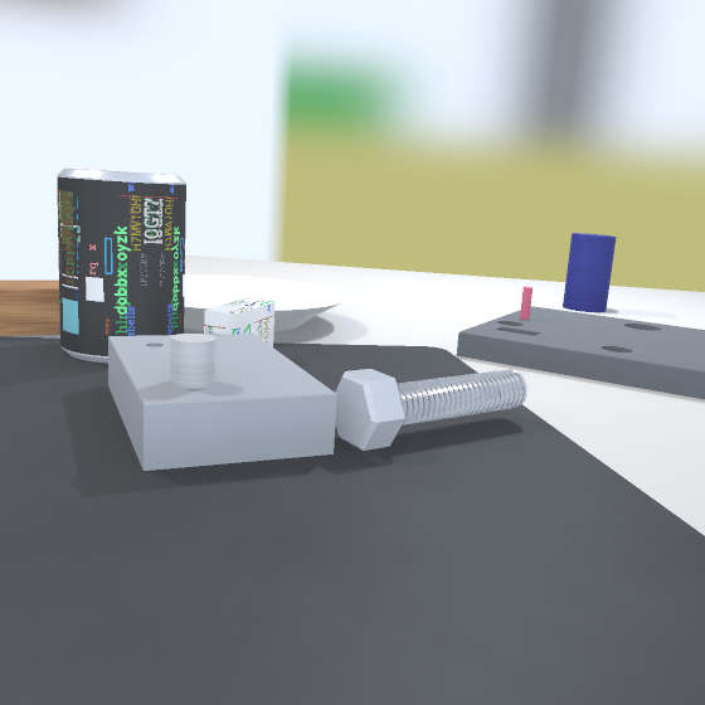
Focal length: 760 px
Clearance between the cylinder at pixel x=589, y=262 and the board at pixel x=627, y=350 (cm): 12.8
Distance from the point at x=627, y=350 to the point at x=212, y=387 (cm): 31.0
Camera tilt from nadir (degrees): 77
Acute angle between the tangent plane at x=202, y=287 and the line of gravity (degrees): 60
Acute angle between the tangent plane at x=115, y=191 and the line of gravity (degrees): 0
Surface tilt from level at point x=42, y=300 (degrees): 90
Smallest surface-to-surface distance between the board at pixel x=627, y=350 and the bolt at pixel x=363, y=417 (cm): 11.7
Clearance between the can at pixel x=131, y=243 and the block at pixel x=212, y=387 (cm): 4.3
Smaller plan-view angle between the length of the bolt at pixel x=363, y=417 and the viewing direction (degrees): 55
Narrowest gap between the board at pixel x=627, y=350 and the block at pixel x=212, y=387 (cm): 16.4
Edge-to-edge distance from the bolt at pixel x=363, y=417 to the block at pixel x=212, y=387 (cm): 0.8
